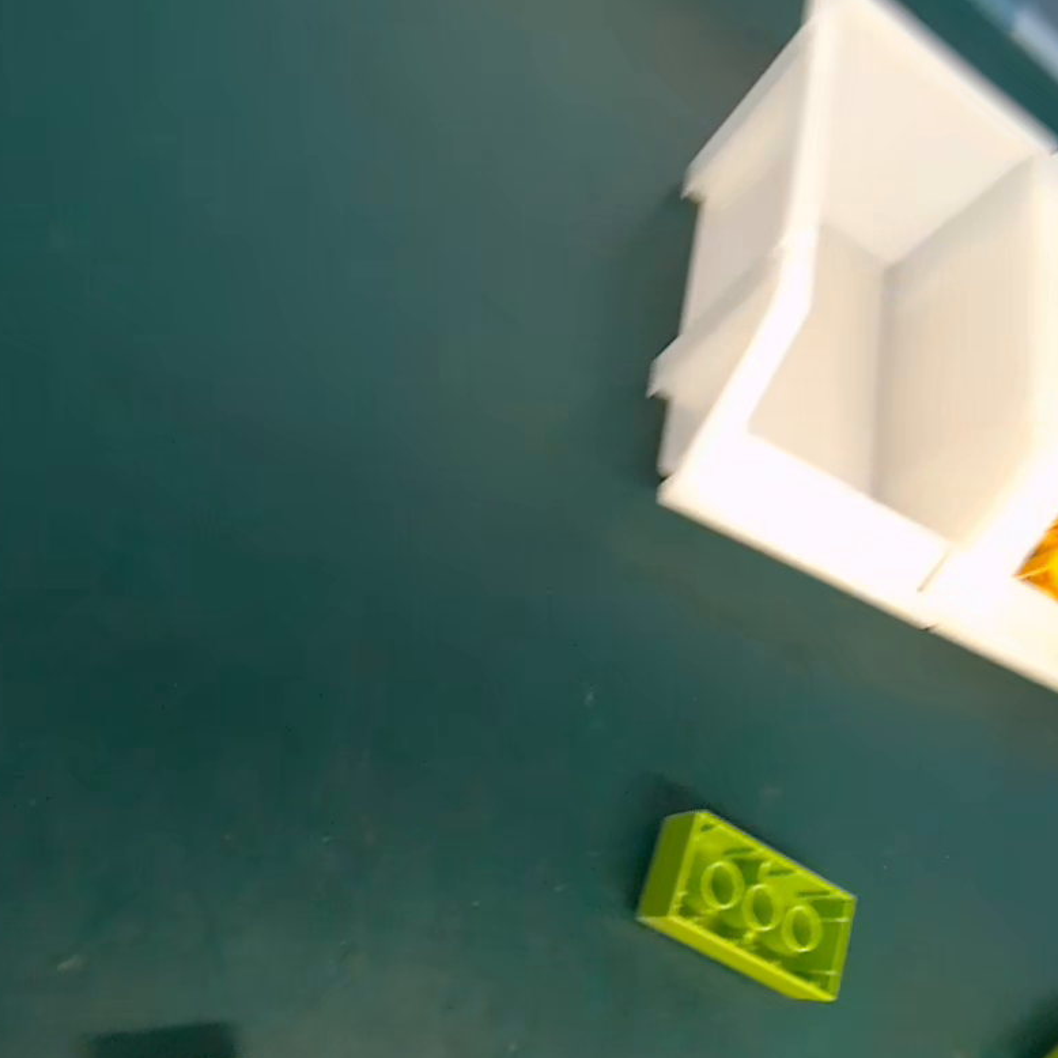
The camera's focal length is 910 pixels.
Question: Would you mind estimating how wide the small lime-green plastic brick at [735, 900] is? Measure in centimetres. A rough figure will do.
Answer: around 4 centimetres

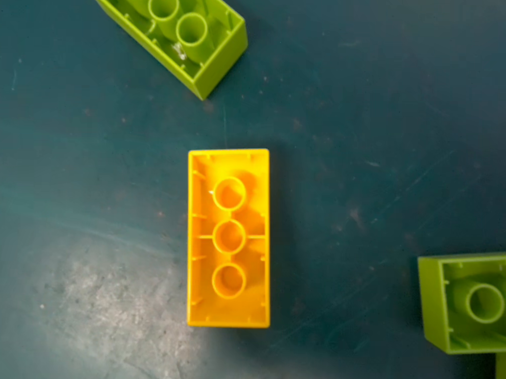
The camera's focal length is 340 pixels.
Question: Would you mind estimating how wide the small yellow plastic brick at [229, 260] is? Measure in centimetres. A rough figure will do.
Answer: around 3 centimetres

